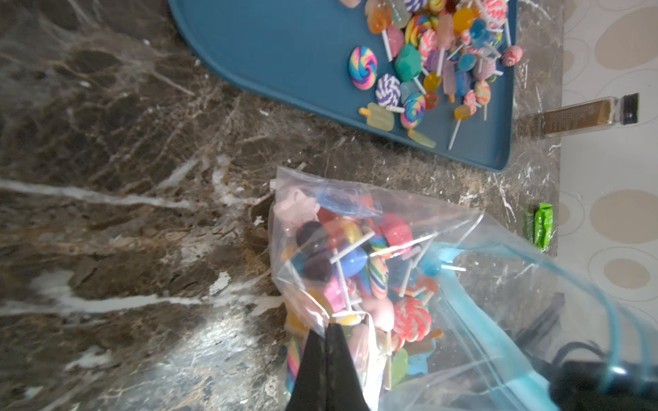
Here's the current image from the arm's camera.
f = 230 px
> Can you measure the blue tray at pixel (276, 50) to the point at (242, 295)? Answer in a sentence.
That's roughly 12.9 centimeters.
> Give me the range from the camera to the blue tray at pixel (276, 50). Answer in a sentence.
That's 13.0 centimeters.
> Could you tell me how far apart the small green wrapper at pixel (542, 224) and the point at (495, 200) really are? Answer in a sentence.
I'd say 17.8 centimeters.
